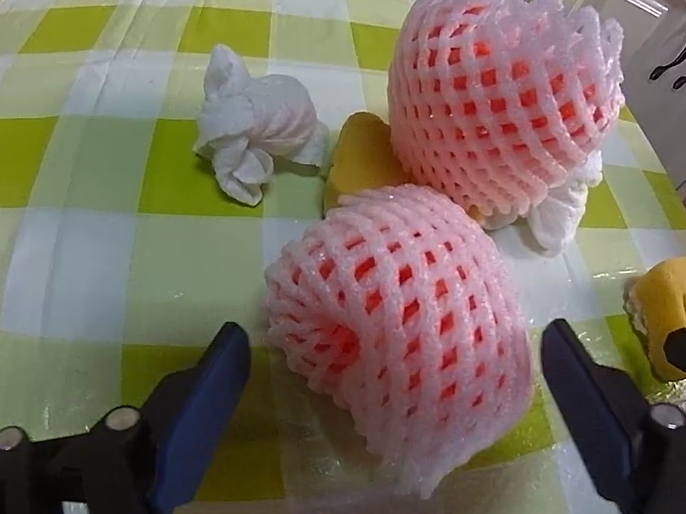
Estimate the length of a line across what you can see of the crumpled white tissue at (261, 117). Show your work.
True span ≈ 5.5 cm
Edge pixels: (226, 194), (282, 74)
Span in pixels = √((282 - 226)² + (194 - 74)²) = 132 px
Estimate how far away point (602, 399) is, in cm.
8.0
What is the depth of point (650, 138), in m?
0.69
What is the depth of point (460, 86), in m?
0.13
